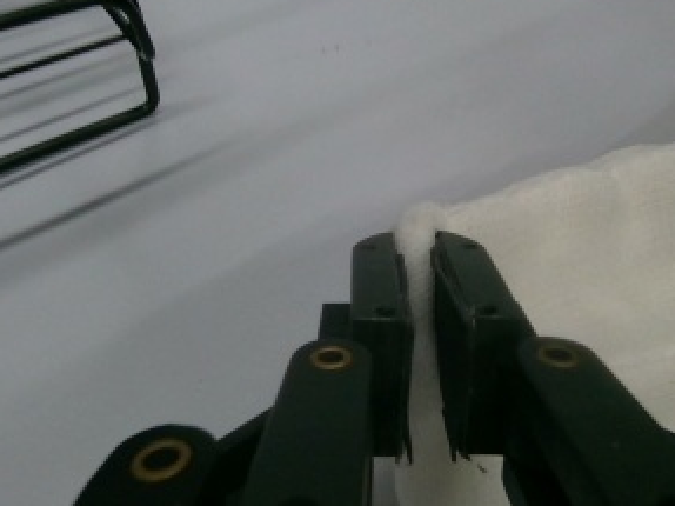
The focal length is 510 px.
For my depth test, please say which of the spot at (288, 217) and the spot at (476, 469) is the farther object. spot at (288, 217)
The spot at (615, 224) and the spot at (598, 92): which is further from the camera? spot at (598, 92)
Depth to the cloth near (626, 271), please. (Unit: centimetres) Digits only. 11.1
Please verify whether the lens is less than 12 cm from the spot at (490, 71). nope
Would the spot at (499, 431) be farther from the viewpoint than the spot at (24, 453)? nope
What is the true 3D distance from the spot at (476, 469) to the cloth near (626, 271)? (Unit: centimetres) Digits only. 5.6
